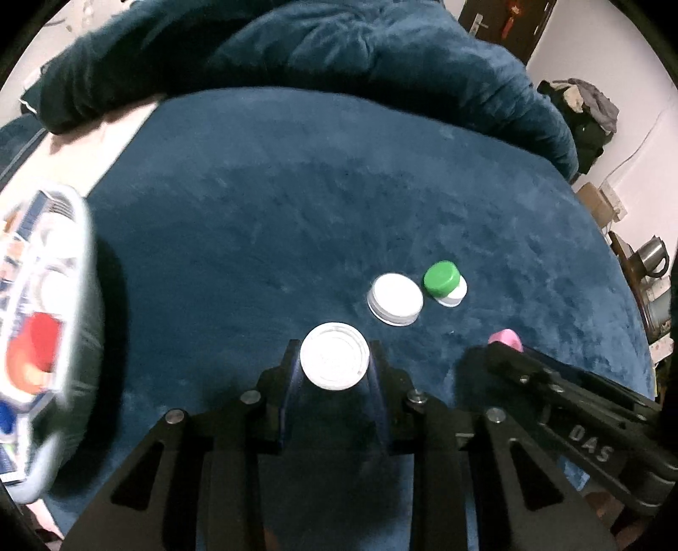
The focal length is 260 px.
From the lens, the spot at pixel (319, 129) is about 32 cm away.
The estimated depth of the spot at pixel (316, 413) from the camera is 15 cm.
The range from the camera to the spot at pixel (395, 438) is 7 cm.
The segment joining the spot at pixel (319, 129) and the spot at pixel (193, 247) has a length of 25 cm.
Between the spot at pixel (343, 129) and the spot at pixel (193, 247), the nearer to the camera turns out to be the spot at pixel (193, 247).
Comparing the spot at pixel (388, 412) and the spot at pixel (117, 279), the more distant object is the spot at pixel (117, 279).
